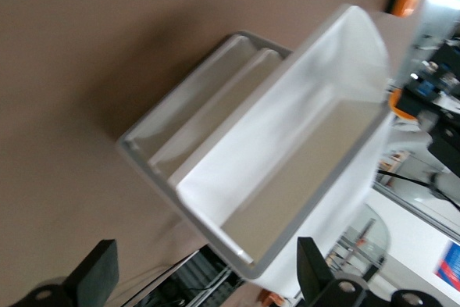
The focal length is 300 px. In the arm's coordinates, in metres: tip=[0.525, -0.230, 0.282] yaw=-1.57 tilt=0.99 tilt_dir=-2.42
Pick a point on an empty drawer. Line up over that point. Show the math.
Empty drawer: at (288, 141)
Where the gripper would land: (19, 57)
Gap right in the image ≈ 0.206 m
Gap up in the image ≈ -0.133 m
Image right, in the arm's axes = (cos(yaw), sin(yaw)) = (cos(-1.57), sin(-1.57)) = (0.001, -1.000)
Image up, in the arm's axes = (-sin(yaw), cos(yaw)) = (1.000, 0.001)
Move = gap right * image right + gap up * image up = 0.206 * (0.001, -1.000) + (-0.133) * (1.000, 0.001) = (-0.133, -0.206) m
New position = tip + move = (0.525, -0.230) + (-0.133, -0.206) = (0.392, -0.436) m
Distance to move = sqrt((-0.133)^2 + (-0.206)^2) = 0.245 m
Lined up to begin with (within 0.02 m)? 0.245 >= 0.02, so no
